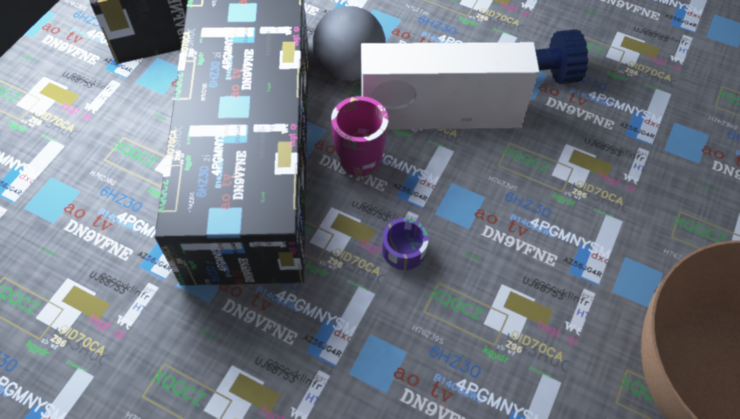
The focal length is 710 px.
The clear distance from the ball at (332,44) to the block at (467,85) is 0.8 cm.
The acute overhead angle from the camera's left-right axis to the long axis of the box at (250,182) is 88°.
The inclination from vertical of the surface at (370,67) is 90°.
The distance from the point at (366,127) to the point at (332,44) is 7.9 cm.
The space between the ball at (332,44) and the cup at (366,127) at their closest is 5.0 cm.
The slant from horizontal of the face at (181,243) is 90°.
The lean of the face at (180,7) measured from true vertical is 0°.
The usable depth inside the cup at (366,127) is 5.4 cm.
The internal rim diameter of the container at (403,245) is 2.9 cm.
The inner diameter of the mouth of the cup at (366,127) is 3.8 cm.
